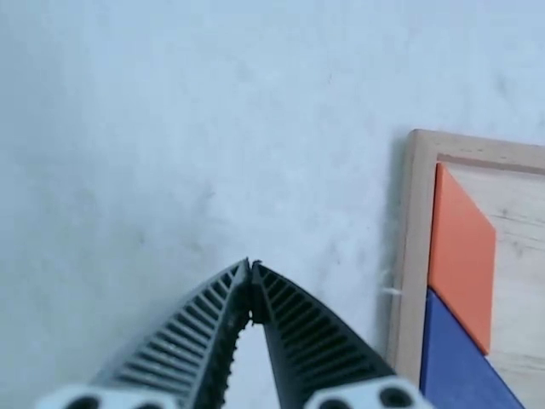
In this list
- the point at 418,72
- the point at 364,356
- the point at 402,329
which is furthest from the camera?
the point at 418,72

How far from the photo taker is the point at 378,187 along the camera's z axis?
0.519 feet

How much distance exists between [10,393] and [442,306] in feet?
0.531

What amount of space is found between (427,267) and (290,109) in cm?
8.4

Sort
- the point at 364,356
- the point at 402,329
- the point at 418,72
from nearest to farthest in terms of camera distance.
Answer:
the point at 364,356
the point at 402,329
the point at 418,72

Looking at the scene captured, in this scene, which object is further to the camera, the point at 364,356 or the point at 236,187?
the point at 236,187

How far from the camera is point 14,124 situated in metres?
0.154

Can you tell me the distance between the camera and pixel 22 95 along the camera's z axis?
0.511ft

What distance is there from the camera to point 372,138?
0.161 meters

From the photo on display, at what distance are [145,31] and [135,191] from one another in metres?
0.069

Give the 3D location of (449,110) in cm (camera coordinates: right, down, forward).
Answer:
(7.5, -4.1, 16.5)

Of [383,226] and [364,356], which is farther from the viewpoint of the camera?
[383,226]

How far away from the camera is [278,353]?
0.091 metres

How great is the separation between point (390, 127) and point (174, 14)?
0.340ft

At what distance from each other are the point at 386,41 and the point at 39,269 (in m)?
0.169

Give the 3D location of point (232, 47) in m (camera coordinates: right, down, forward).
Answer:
(-0.017, -0.068, 0.164)

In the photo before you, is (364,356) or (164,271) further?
(164,271)

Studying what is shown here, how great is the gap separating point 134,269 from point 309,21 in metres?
0.127

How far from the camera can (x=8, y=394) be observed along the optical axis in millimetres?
138

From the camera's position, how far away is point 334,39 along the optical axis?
0.549 ft

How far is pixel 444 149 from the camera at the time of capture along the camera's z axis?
156 millimetres

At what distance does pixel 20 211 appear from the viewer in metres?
0.148

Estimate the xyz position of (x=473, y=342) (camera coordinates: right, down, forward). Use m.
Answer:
(0.075, 0.051, 0.145)
